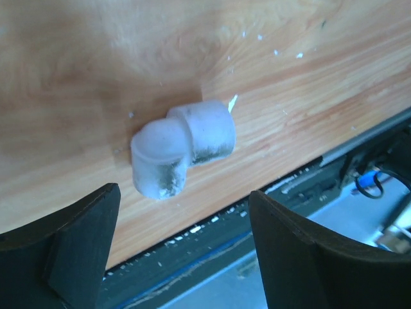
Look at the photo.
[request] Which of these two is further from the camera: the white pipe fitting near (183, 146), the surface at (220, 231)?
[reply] the surface at (220, 231)
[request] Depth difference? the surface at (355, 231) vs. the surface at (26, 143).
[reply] 53 cm
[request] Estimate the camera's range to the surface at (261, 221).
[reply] 12 cm
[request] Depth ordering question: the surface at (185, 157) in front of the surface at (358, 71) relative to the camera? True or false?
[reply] true
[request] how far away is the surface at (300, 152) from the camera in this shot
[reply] 30 cm
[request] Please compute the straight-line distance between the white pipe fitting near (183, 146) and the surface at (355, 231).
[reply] 65 cm
